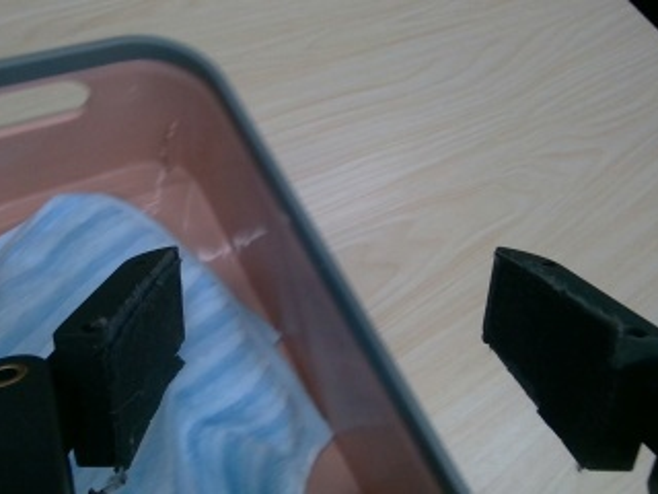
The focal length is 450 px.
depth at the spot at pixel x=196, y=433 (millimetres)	180
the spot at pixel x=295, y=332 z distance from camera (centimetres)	23.0
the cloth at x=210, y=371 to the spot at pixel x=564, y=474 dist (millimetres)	217
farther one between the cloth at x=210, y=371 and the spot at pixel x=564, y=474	spot at pixel x=564, y=474
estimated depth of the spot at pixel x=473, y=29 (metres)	0.437
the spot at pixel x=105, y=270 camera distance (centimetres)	20.2
